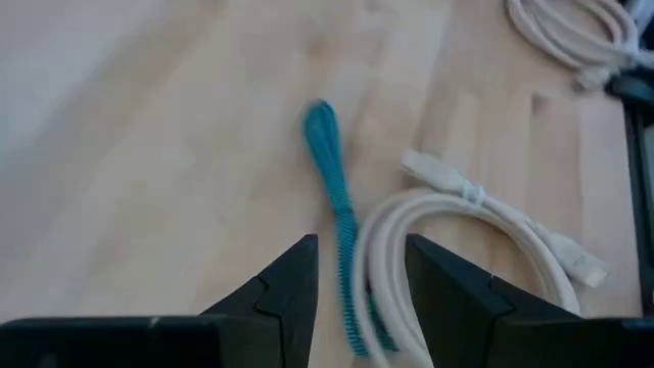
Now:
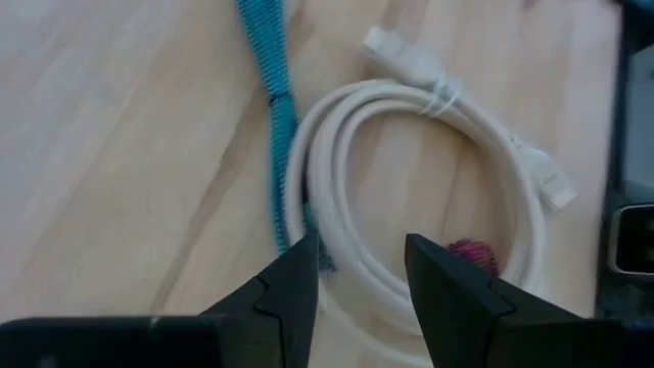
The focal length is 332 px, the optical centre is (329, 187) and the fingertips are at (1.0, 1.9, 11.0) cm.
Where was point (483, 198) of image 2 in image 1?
[521, 280]
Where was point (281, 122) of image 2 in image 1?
[343, 231]
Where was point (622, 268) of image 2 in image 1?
out of view
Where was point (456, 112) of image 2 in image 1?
[483, 210]
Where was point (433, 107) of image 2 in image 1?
[466, 208]
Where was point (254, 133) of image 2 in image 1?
[324, 243]
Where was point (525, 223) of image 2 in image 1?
[555, 294]
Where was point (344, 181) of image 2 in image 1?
[399, 270]
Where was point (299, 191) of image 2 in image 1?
[363, 285]
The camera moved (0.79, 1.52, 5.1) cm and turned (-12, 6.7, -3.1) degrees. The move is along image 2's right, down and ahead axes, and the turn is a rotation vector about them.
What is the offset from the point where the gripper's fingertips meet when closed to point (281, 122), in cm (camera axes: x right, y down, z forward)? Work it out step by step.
Match in image 1: (343, 231)
Lens distortion: small
With the camera's turn undone = (343, 231) rotated by (12, -6.7, 3.1) degrees = (304, 161)
Shift in y = 161 − 122 = 39 px
Pixels from centre = 161 − 187 = -26 px
Depth = (focal length × move down − pixels from centre × move ahead) / shift = (332 × 1.52 − (-26) × 5.1) / 39 = (504.64 − (-132.6)) / 39 = 637.24 / 39 = 16.3 cm
Right of the camera = (x − centre x) × depth / focal length = (281 − 329) × 16.3 / 332 = -2.4 cm
Down from the camera = (y − centre y) × depth / focal length = (122 − 187) × 16.3 / 332 = -3.2 cm
From the fingertips = (right, down, depth) − fingertips = (-2.4, -3.2, 16.3) − (1.0, 1.9, 11.0) = (-3.4, -5.1, 5.3) cm
Is that point where the fingertips would close? no
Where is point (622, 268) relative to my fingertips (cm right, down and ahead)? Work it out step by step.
Match in image 1: out of view, so can't triangulate
Estimated depth ≈ 19.2 cm
Right of the camera ≈ 17.2 cm
Down from the camera ≈ 4.7 cm
From the fingertips = (right, down, depth) − fingertips = (17.2, 4.7, 19.2) − (1.0, 1.9, 11.0) = (16.2, 2.8, 8.2) cm
Is that point where the fingertips would close? no
